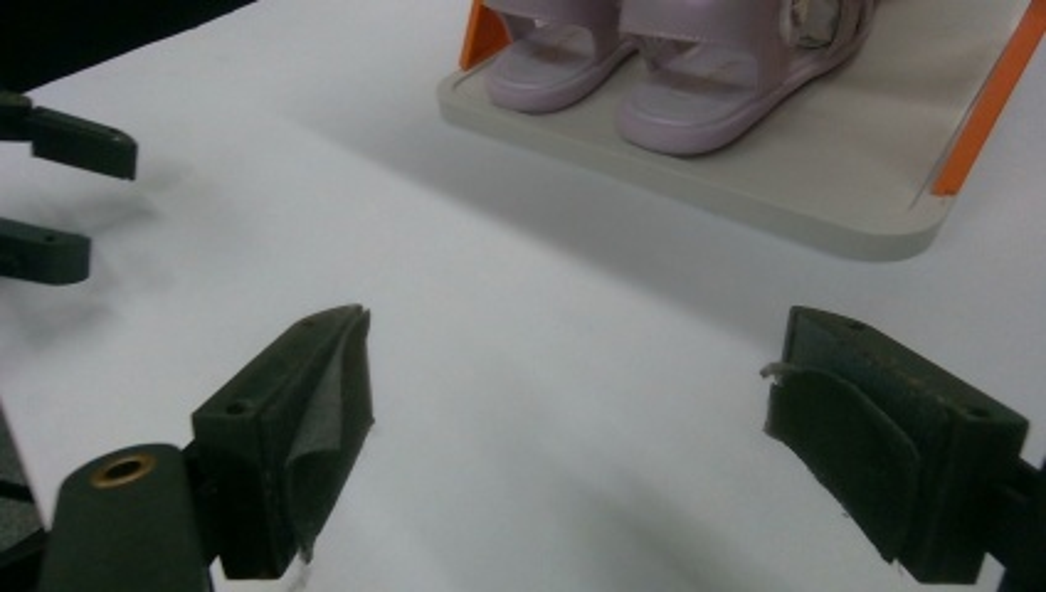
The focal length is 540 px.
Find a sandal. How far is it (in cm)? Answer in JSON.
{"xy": [563, 55], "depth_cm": 26.9}
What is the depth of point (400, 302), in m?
0.202
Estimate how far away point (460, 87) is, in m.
0.294
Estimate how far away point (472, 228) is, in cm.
22.5
